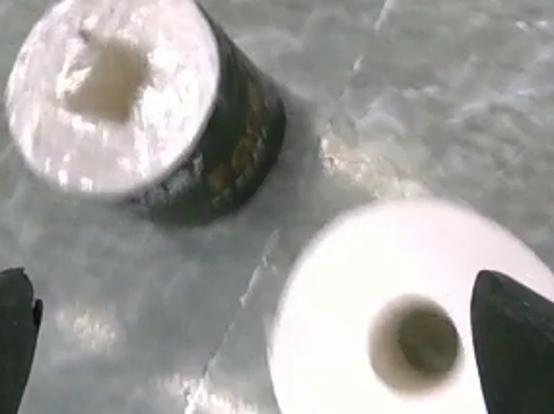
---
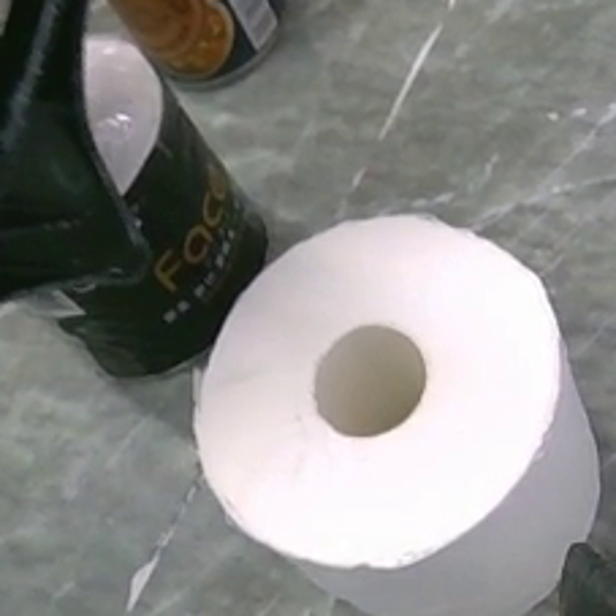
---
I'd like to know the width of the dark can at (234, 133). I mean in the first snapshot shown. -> 13.0 centimetres.
